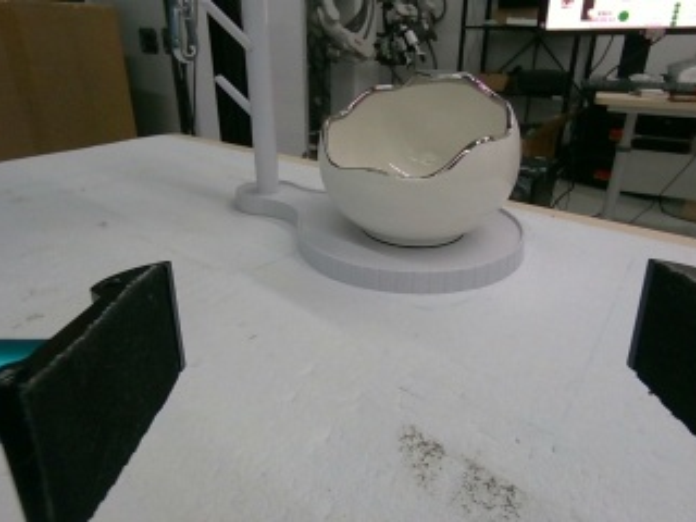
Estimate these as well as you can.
Q1. At which pixel can you see a bowl, and how far away, in inches? If something is missing from the image, reply absent.
A1. (x=420, y=164), 14.5in

Q2. If you stretched a string from the surface at (x=553, y=131) straight to the surface at (x=551, y=388), how long would it be? (in inches) Digits only.
A2. 101.9

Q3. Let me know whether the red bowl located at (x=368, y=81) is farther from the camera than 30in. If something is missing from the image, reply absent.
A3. absent

